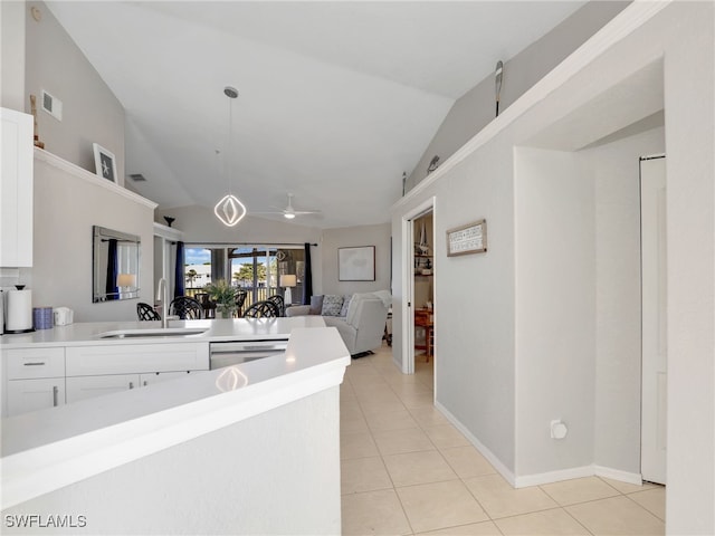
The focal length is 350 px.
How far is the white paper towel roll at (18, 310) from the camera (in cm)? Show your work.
Opposite edges: (18, 289), (19, 332)
Real size ≈ 27.8 cm
Apparent size = √((19 − 18)² + (332 − 289)²) = 43 px
Distance from the camera = focal length × real size ÷ apparent size = 350 × 27.8 ÷ 43 = 226.3 cm
